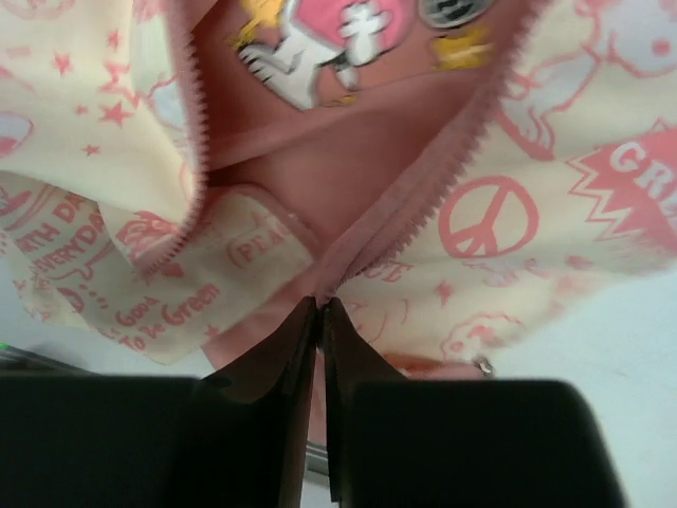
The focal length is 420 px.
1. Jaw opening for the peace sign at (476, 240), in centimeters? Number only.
5.5
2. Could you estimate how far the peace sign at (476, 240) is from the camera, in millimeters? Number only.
242
